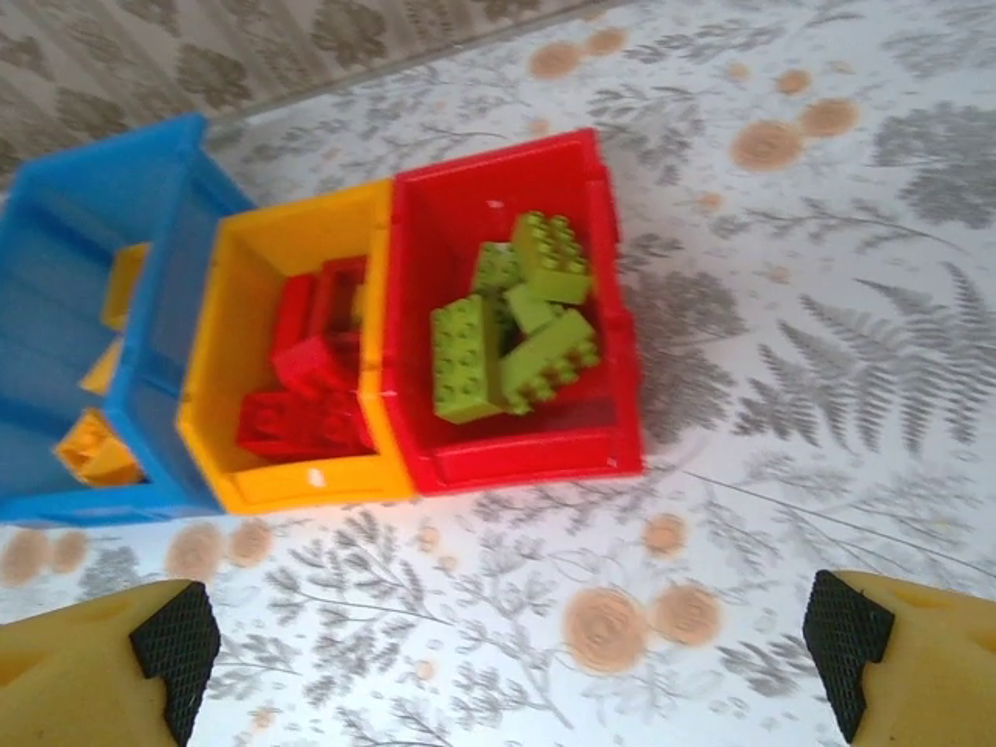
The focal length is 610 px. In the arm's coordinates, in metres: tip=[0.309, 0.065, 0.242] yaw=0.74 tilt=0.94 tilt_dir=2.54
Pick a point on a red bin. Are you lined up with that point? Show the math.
Red bin: pixel (522, 452)
Spot straight below the gripper: (650, 651)
Gap right in the picture ≈ -0.048 m
Gap up in the picture ≈ 0.091 m
Picture right, in the arm's axes = (cos(yaw), sin(yaw)) = (cos(0.74), sin(0.74)) = (0.738, 0.674)
Picture up, in the arm's axes = (-sin(yaw), cos(yaw)) = (-0.674, 0.738)
Move = gap right × picture right + gap up × picture up = -0.048 × (0.738, 0.674) + 0.091 × (-0.674, 0.738) = (-0.097, 0.035) m
New position = tip + move = (0.309, 0.065) + (-0.097, 0.035) = (0.212, 0.100) m
Length of the move = √((-0.097)² + 0.035²) = 0.103 m
Lined up (within 0.02 m)? 0.103 ≥ 0.02, so no
